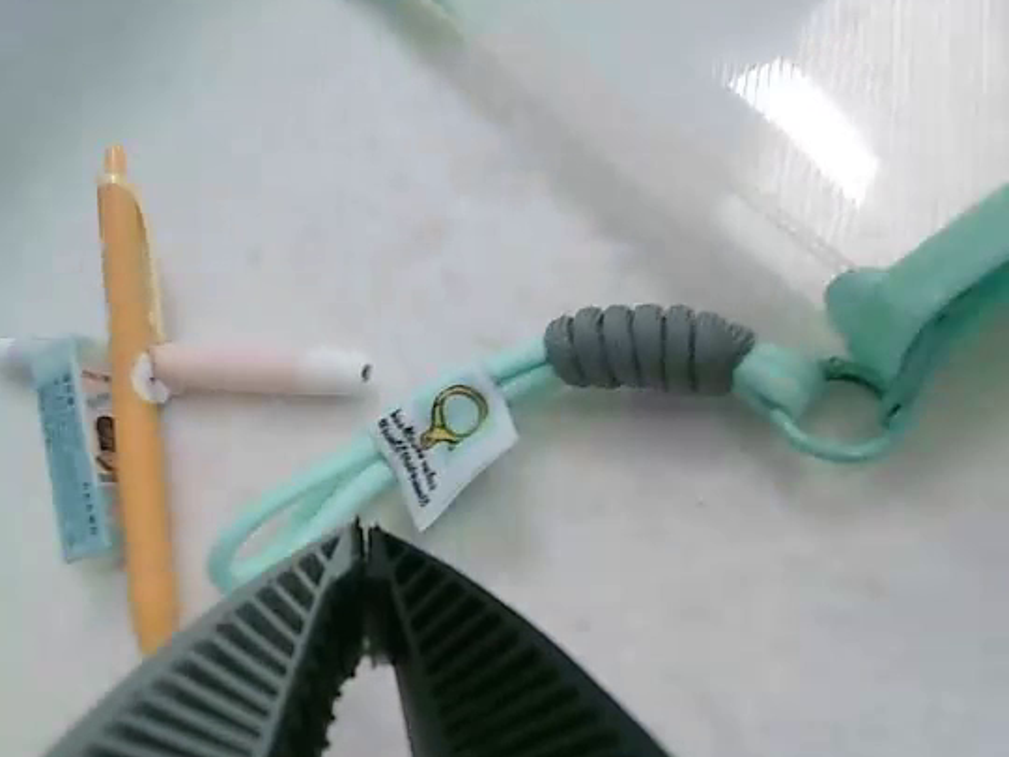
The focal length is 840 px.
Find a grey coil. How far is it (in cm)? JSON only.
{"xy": [645, 346], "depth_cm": 14.2}
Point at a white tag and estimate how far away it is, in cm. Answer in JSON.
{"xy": [445, 440], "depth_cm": 15.1}
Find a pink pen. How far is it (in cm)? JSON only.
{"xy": [258, 369], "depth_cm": 19.4}
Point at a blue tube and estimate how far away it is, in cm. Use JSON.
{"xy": [66, 449], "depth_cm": 19.8}
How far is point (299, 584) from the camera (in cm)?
11.4
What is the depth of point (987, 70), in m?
0.160
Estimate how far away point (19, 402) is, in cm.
24.9
